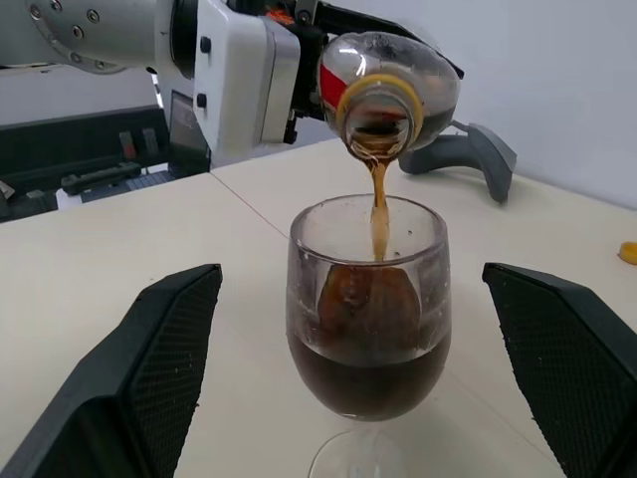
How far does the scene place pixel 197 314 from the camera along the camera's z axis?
0.273 ft

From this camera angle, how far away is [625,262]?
16.82 inches

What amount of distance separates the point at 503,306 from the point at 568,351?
2.5 centimetres

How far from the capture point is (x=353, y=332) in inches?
6.09

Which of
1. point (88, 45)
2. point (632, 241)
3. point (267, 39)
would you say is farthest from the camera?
point (632, 241)

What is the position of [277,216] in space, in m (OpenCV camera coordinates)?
(-0.052, -0.034, 0.567)

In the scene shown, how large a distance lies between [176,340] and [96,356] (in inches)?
0.54

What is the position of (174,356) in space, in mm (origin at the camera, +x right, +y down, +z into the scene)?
(-25, 21, 70)

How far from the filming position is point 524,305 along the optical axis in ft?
0.276

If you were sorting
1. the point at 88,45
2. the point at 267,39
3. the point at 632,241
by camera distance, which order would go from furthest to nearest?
1. the point at 632,241
2. the point at 88,45
3. the point at 267,39

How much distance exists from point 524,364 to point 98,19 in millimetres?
236

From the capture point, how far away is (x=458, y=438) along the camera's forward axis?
0.264 meters

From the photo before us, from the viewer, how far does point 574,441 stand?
6.8 centimetres

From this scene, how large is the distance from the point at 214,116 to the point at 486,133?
0.553m

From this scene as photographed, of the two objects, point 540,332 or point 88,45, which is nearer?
point 540,332

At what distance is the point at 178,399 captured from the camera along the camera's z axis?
72 millimetres

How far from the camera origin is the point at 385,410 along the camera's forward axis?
0.546 feet

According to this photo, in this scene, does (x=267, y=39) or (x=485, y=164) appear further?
(x=485, y=164)

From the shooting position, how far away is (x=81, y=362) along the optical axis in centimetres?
6.1

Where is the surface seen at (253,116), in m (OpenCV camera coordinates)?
(-0.023, -0.047, 0.149)

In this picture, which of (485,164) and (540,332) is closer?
(540,332)

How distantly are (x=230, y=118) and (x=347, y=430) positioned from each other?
0.746 feet

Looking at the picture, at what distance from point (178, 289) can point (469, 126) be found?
24.56 inches
